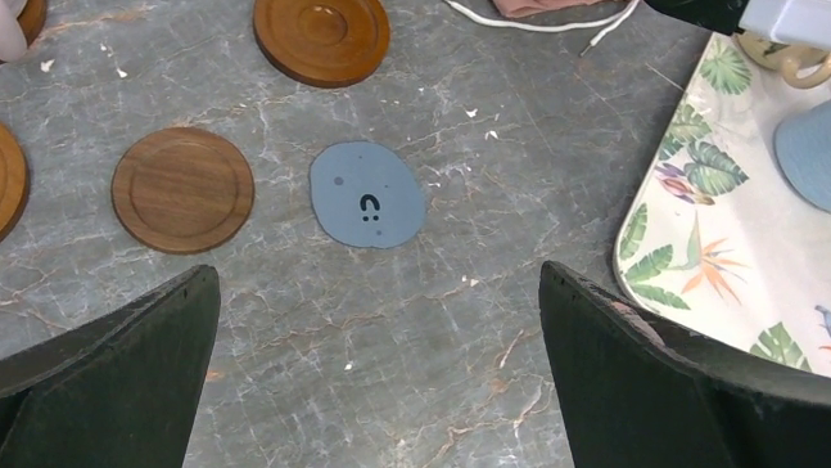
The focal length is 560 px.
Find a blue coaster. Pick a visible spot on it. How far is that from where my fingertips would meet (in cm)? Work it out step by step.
Where the fingertips would meet: pixel (376, 277), depth ≈ 14.9 cm
Blue coaster: pixel (365, 192), depth ≈ 40.5 cm
Forward = object depth - fingertip depth = 40.5 - 14.9 = 25.6 cm
Right of the fingertips ≈ -1.1 cm
Down from the fingertips ≈ -3.0 cm
Distance = √(forward² + right² + down²) = √(25.6² + (-1.1)² + (-3.0)²) = 25.8 cm
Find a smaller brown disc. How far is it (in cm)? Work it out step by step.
Pixel: (184, 176)
Edge pixels: (112, 190), (253, 190)
Apparent span = 253 - 112 = 141 px
Actual span ≈ 8.8 cm
Distance from the camera = focal length × actual span / apparent span = 560 × 8.8 / 141 = 35.0 cm
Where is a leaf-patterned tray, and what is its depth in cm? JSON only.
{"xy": [789, 279], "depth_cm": 48.2}
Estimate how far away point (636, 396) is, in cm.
9.2
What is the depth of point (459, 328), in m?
0.390
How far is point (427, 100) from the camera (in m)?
0.452
